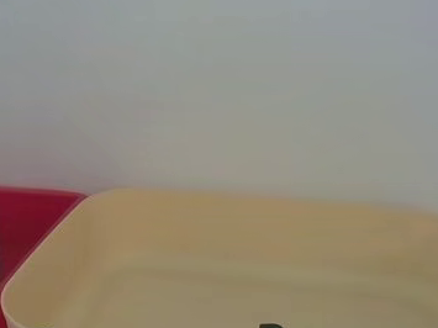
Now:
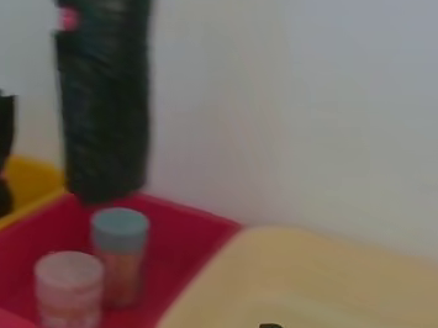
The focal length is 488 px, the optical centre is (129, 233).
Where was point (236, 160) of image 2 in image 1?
[69, 136]
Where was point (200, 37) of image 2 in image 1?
[10, 24]
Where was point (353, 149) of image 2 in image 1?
[165, 106]
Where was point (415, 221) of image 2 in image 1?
[229, 160]
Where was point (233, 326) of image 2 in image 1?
[94, 286]
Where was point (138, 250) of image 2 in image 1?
out of view
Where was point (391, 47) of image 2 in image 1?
[173, 10]
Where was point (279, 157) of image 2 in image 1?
[106, 125]
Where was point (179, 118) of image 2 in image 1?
[9, 106]
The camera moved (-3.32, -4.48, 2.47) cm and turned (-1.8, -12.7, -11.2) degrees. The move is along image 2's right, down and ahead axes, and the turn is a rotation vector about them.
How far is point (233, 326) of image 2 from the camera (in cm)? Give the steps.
Same point in image 1: (94, 286)
Lens distortion: small
With the camera's turn undone = (94, 286) rotated by (1.8, 12.7, 11.2) degrees = (194, 274)
Disparity in y = 274 - 326 = -52 px
Pixels from centre = 274 - 233 = 41 px
Depth = (focal length × move down - pixels from centre × move ahead) / disparity = (488 × (-4.48) - 41 × 2.47) / (-52) = (-2186.24 - 101.27) / (-52) = -2287.51 / (-52) = 44.0 cm
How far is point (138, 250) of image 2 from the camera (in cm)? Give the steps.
Same point in image 1: out of view, so can't triangulate
Estimated depth ≈ 42.7 cm
